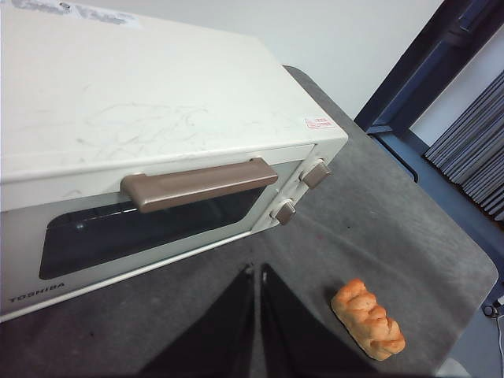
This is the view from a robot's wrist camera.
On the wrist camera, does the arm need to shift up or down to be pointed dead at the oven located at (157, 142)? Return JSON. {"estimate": "up"}
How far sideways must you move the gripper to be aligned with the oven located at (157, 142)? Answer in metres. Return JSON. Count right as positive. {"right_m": -0.072}
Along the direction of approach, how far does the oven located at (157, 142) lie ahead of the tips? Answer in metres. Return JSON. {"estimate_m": 0.144}
